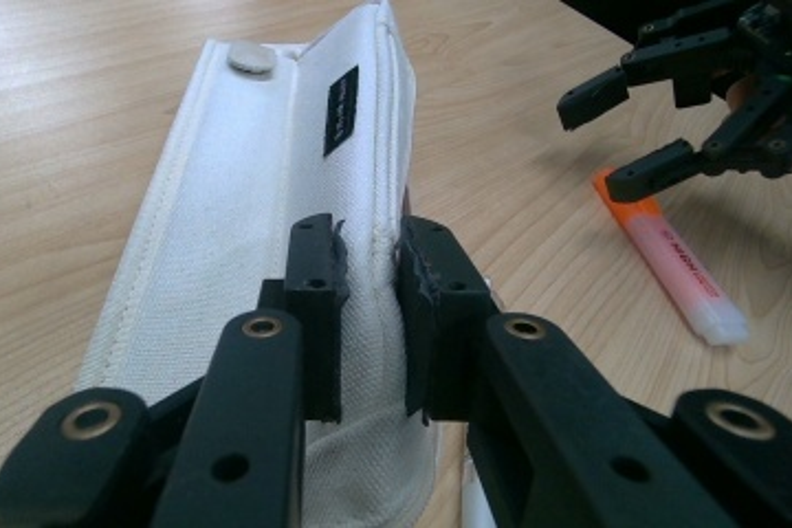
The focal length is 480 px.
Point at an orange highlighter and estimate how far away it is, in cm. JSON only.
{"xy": [676, 273], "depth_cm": 25.6}
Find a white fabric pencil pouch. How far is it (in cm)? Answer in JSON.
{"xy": [247, 210], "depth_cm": 20.4}
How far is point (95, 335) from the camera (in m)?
0.17
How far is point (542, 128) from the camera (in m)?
0.34
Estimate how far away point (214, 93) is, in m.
0.24
